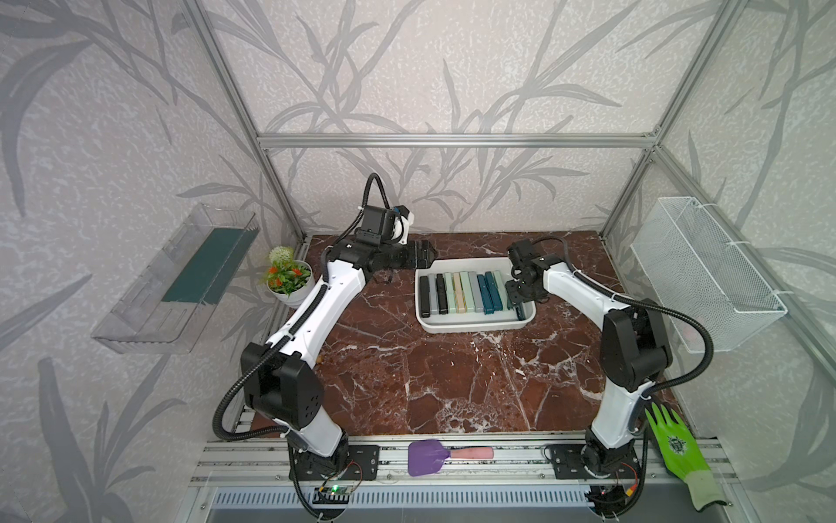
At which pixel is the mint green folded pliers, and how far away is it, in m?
(451, 301), 0.999 m
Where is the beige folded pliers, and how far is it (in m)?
(460, 306), 0.991 m
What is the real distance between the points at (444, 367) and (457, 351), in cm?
5.9
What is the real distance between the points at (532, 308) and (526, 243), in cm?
25.3
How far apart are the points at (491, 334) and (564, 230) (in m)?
0.57
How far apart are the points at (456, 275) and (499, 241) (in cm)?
25.7
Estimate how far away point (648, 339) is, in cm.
53.8
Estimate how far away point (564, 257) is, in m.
0.68
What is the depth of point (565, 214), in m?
1.22
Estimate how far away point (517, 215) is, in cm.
121.8
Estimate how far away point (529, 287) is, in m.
0.76
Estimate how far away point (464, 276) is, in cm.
106.2
